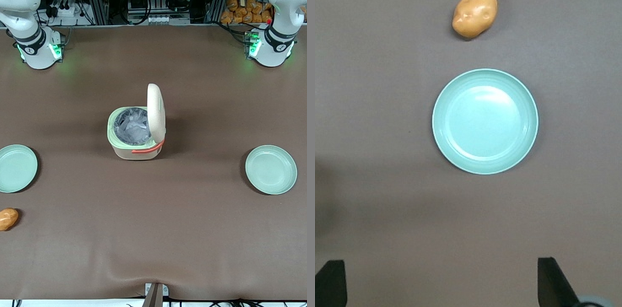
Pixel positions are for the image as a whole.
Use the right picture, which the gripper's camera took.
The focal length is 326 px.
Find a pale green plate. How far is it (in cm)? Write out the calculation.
Location: (486, 120)
Edges: (431, 121), (538, 121)
Apparent span = 538 - 431 = 107 px
Actual span ≈ 20.1 cm
Depth = focal length × actual span / apparent span = 326 × 20.1 / 107 = 61.2 cm
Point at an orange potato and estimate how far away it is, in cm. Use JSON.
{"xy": [474, 12], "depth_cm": 56.2}
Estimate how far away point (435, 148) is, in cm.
63.9
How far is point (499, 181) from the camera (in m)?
0.644
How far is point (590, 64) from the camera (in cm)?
61.5
